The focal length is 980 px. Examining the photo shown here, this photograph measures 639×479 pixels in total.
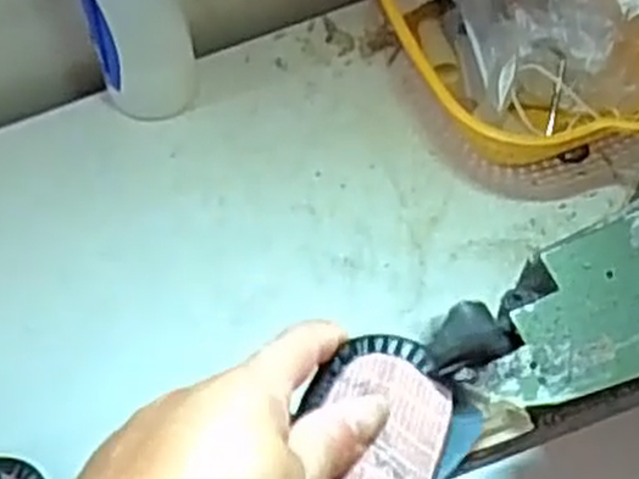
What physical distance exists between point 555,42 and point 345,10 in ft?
0.499

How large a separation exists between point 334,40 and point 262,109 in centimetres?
7.3

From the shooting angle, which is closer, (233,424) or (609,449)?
(233,424)

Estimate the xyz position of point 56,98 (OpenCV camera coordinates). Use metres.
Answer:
(-0.165, -0.090, 0.658)

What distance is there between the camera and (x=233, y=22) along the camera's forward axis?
2.211 feet

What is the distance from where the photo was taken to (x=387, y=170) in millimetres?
625

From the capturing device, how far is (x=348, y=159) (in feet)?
2.058

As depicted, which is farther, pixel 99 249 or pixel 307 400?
pixel 99 249

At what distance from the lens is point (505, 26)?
2.004 ft

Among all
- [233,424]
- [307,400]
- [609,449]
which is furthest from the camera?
[609,449]

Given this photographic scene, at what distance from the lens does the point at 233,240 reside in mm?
602

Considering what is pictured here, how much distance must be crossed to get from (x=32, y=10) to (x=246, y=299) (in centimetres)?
20.8

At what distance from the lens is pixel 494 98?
587mm

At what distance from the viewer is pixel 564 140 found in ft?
1.852

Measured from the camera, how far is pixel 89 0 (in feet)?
1.828

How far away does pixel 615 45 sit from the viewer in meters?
0.602

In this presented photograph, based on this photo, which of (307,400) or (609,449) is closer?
(307,400)

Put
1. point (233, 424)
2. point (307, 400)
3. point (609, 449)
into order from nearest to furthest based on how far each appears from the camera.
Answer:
point (233, 424) → point (307, 400) → point (609, 449)

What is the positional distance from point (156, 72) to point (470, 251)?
218 mm

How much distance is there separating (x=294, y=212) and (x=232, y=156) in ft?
0.186

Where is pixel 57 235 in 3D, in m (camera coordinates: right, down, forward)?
(-0.151, -0.002, 0.603)

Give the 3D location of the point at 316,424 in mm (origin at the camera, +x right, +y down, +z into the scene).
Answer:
(0, 65, 344)

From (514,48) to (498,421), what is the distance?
0.304 meters
